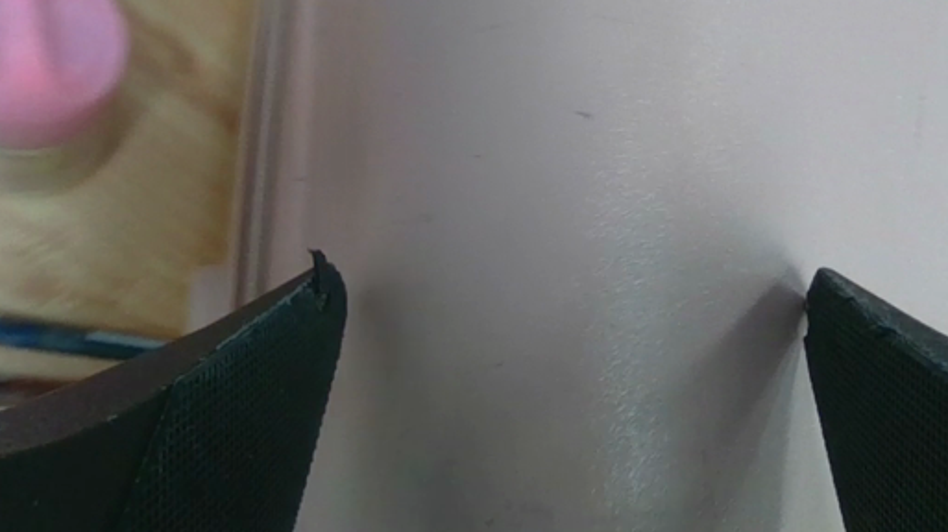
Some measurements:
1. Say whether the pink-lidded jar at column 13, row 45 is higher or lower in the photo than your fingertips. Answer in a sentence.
In the photo, the pink-lidded jar at column 13, row 45 appears higher than the fingertips.
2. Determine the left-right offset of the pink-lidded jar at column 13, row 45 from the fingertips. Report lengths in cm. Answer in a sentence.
Seen from the wrist camera, the pink-lidded jar at column 13, row 45 is offset from the fingertips by 11.3 cm to the left.
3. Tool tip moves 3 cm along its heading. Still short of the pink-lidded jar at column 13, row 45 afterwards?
yep
